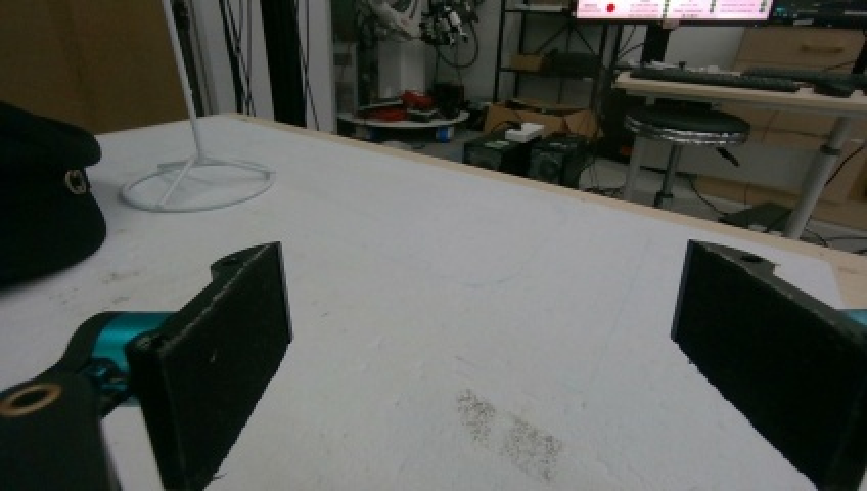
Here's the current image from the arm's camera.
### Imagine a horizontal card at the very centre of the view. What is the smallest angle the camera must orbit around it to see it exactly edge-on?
about 27°

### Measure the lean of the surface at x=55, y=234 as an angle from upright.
about 14°

